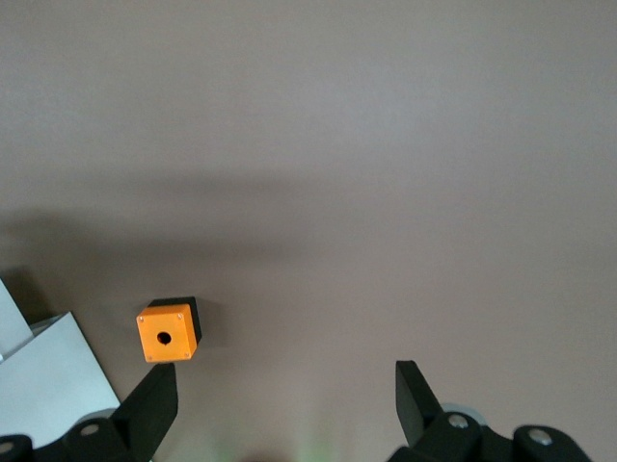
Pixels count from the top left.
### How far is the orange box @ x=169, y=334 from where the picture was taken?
It's 560 millimeters away.

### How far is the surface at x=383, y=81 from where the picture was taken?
It's 529 millimeters away.

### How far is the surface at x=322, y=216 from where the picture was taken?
It's 578 millimeters away.

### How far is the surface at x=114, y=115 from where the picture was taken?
It's 541 millimeters away.

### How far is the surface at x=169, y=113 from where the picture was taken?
It's 541 millimeters away.

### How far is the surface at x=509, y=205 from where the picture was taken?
It's 574 millimeters away.

